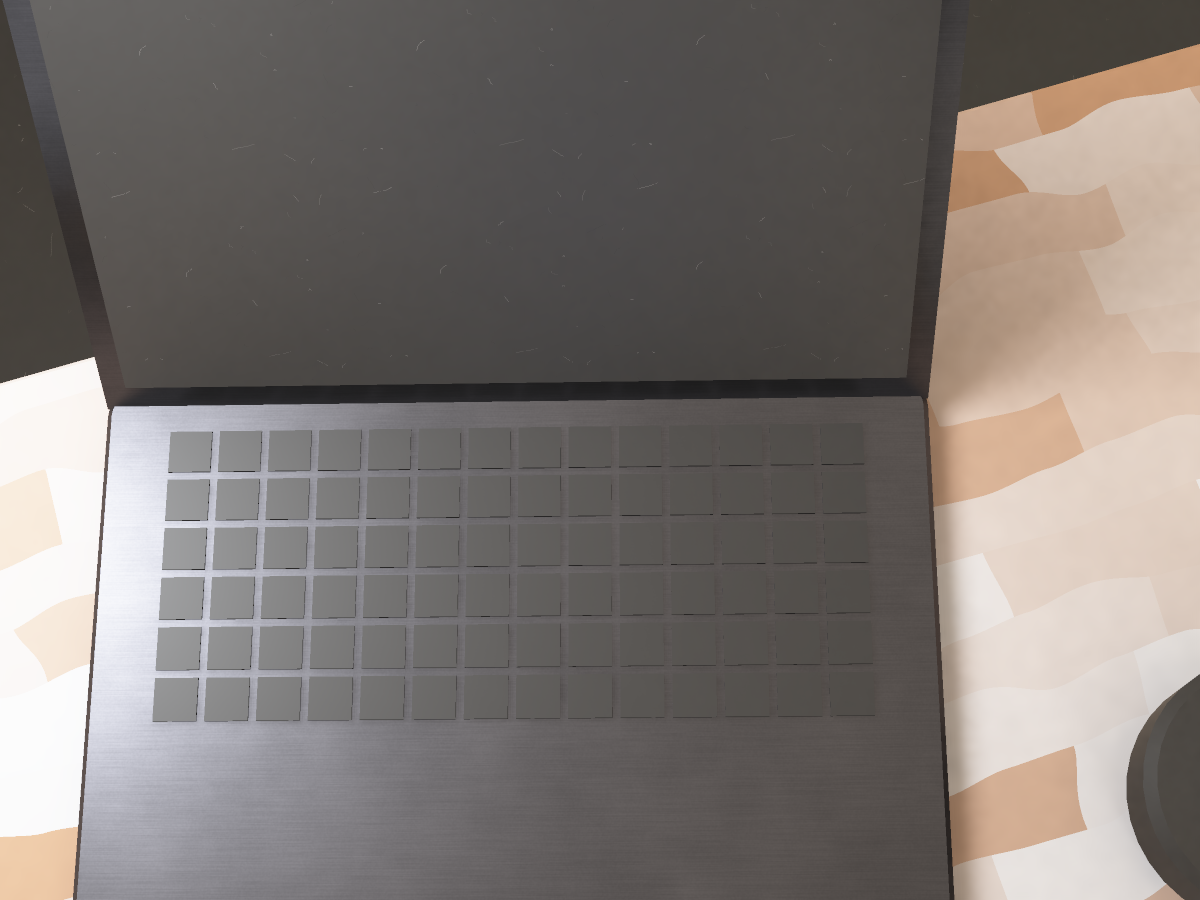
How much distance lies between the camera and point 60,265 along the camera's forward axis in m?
1.719

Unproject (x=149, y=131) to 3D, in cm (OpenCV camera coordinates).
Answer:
(-15.4, -10.9, 69.1)

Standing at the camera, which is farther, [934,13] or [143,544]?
[143,544]

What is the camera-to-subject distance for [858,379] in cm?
76.2

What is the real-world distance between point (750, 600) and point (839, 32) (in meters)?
0.210

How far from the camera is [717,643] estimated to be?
74.1cm

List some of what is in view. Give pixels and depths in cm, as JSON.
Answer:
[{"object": "laptop", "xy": [509, 443], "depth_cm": 76.5}]

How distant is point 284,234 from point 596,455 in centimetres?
14.3

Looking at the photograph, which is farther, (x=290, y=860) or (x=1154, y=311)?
(x=1154, y=311)

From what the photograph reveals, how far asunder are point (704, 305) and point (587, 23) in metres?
0.124

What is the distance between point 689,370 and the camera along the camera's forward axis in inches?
29.89

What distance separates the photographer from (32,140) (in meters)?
1.754

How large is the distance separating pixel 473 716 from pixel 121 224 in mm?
217

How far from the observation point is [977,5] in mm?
1763

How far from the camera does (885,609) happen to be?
74.3 centimetres

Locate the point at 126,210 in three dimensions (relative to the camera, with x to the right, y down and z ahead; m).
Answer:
(-0.167, -0.084, 0.713)

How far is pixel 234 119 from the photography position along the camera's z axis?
0.687 m
